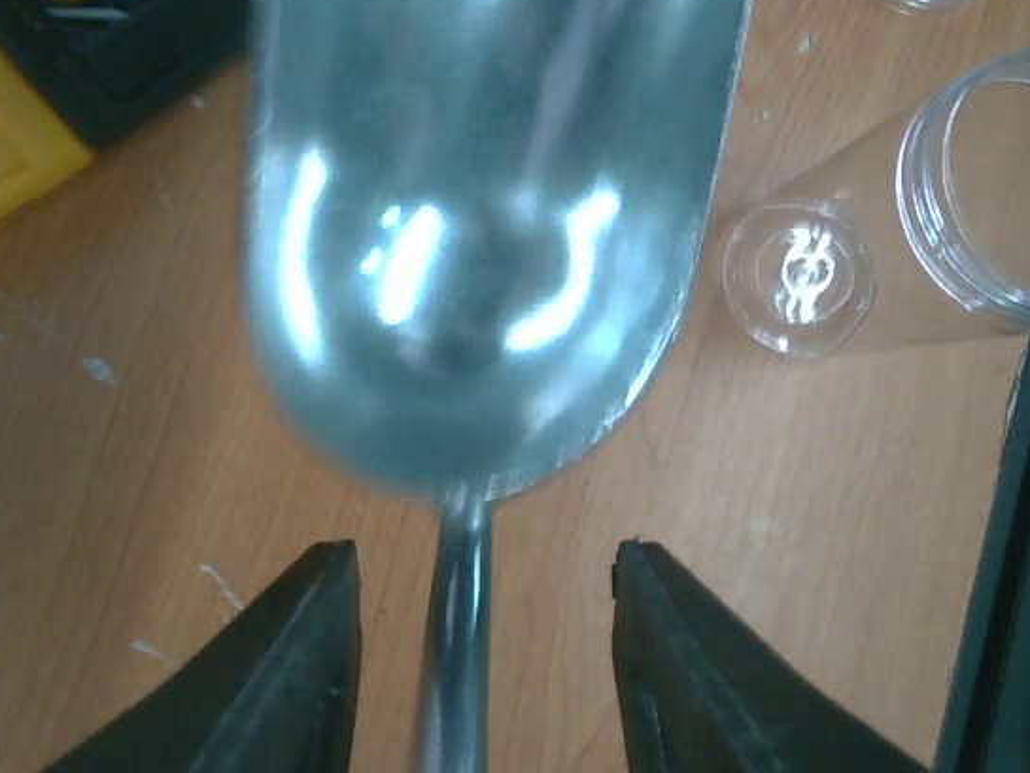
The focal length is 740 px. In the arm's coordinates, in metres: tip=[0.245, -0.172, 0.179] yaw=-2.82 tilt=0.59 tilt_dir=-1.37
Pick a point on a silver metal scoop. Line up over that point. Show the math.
Silver metal scoop: pixel (497, 46)
Going straight down, the gripper lands at: (489, 589)
Error right in the picture ~ 0.001 m
Error up in the picture ~ 0.077 m
Picture right, in the arm's axes = (cos(yaw), sin(yaw)) = (cos(-2.82), sin(-2.82)) = (-0.949, -0.316)
Picture up, in the arm's axes = (-sin(yaw), cos(yaw)) = (0.316, -0.949)
Move = error right * picture right + error up * picture up = 0.001 * (-0.949, -0.316) + 0.077 * (0.316, -0.949) = (0.023, -0.073) m
Goal = tip + move = (0.245, -0.172) + (0.023, -0.073) = (0.268, -0.245) m
Distance to move = sqrt(0.023**2 + (-0.073)**2) = 0.077 m
Lined up before the move (within 0.02 m)? 0.077 >= 0.02, so no
